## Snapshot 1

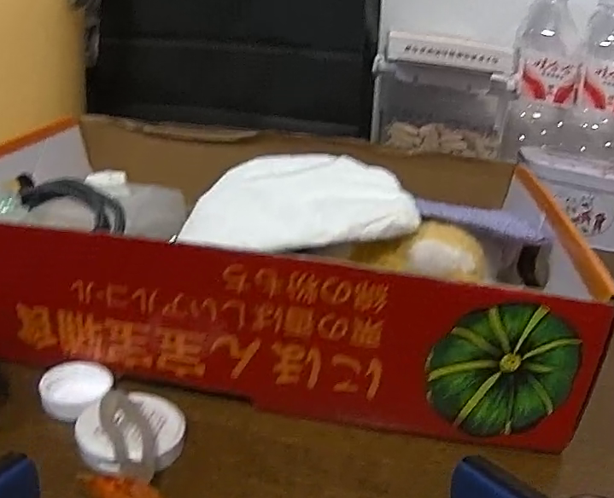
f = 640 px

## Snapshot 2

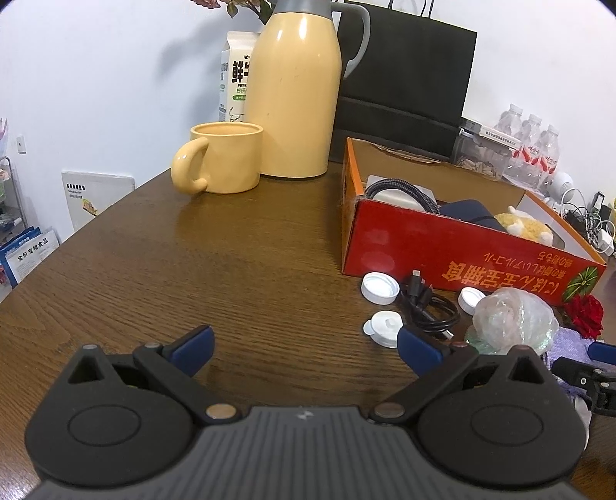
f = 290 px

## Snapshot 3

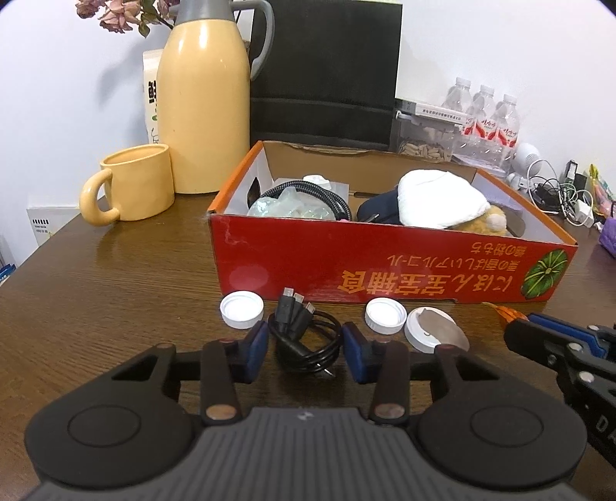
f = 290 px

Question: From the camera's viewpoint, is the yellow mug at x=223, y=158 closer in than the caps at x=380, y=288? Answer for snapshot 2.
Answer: No

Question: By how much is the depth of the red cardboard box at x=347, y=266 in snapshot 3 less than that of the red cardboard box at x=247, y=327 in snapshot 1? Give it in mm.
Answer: 44 millimeters

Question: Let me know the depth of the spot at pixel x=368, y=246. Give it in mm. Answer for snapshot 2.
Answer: Around 216 millimeters

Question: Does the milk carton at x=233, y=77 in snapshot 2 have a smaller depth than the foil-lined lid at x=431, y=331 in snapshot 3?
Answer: No

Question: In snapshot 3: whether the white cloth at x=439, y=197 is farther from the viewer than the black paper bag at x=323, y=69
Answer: No

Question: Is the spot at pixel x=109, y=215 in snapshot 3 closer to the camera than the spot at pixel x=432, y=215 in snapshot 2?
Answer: No

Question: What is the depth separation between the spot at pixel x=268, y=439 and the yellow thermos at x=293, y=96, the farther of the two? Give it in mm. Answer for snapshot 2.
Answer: Around 289 millimeters

